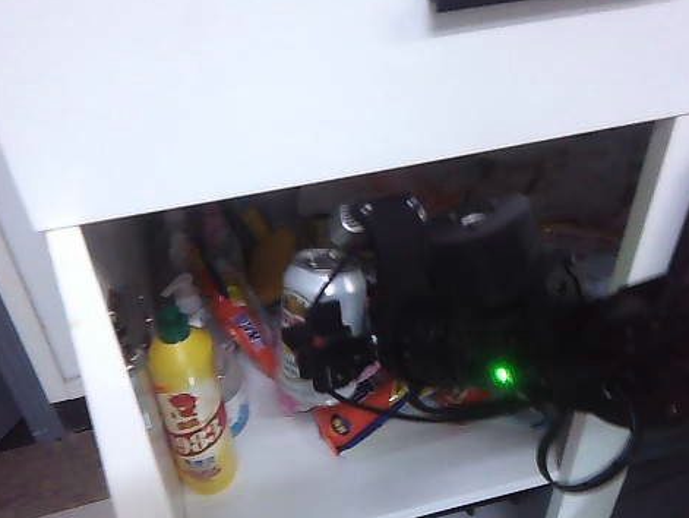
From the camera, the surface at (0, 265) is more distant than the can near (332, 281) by 65 cm.
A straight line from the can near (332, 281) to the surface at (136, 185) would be 15 cm long.
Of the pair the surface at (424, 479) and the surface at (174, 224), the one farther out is the surface at (174, 224).
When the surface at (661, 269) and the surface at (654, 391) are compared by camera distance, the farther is the surface at (661, 269).
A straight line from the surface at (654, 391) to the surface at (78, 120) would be 31 cm long.
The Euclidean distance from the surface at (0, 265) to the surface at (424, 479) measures 82 cm.
